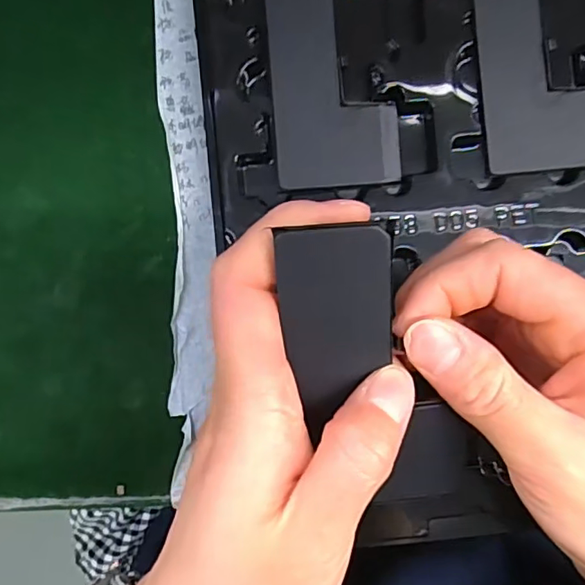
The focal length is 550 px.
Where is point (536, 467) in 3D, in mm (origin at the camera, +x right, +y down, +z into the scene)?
(69, 50, 152)

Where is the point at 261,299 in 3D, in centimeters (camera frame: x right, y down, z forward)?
(-0.9, 0.2, 15.2)

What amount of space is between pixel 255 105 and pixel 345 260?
13.6cm

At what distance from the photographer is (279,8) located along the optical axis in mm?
263

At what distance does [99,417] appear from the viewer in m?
0.291

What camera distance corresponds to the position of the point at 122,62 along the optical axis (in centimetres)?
29.7

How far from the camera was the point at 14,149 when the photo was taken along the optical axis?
29.8 cm

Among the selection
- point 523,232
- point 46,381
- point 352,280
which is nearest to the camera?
point 352,280

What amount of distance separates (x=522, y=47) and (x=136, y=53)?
19.5 centimetres

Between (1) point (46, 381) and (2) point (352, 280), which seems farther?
(1) point (46, 381)

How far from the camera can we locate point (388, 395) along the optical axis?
15.6cm

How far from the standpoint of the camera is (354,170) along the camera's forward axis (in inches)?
10.31

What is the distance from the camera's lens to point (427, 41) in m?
0.256

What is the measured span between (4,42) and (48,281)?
13.0 centimetres

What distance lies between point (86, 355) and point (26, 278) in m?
0.051

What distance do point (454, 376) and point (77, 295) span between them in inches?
8.37

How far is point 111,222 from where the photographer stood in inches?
11.63

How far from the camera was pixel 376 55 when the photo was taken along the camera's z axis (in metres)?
0.265

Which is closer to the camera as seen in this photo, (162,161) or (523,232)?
(523,232)

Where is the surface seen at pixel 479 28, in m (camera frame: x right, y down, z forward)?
(0.089, -0.126, 0.261)

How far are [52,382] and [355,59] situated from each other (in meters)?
0.224

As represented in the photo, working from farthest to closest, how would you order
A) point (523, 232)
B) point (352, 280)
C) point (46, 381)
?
1. point (46, 381)
2. point (523, 232)
3. point (352, 280)

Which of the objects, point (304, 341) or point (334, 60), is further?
point (334, 60)
